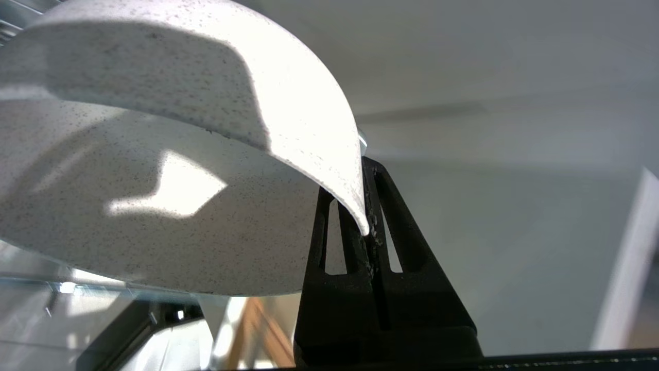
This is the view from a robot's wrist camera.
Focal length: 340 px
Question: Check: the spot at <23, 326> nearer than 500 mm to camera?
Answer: No

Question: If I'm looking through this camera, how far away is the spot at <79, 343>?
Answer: 717 mm

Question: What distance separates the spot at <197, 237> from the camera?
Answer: 186 mm

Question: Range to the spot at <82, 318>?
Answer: 714 mm

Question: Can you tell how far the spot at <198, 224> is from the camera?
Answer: 187 mm

